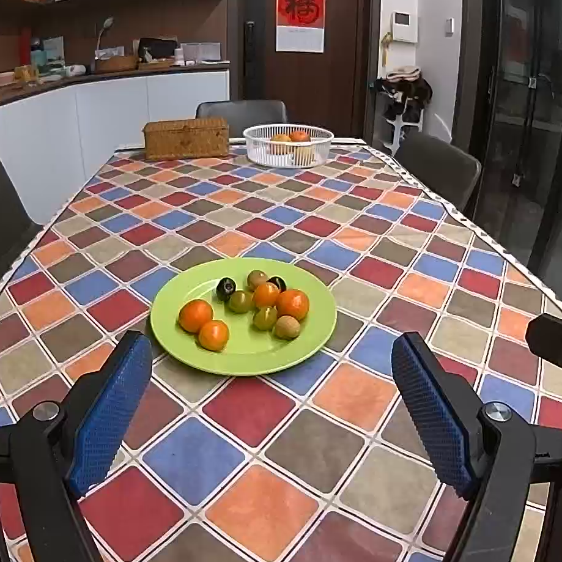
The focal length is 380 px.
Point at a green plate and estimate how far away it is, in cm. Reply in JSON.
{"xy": [253, 352], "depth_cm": 39.5}
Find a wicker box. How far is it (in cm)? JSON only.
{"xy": [172, 137], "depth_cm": 104.5}
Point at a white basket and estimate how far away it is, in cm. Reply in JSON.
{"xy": [263, 151], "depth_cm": 99.0}
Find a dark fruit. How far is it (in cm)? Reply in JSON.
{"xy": [226, 286], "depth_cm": 46.7}
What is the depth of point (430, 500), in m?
0.234
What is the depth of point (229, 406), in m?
0.333
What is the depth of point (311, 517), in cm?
23.2
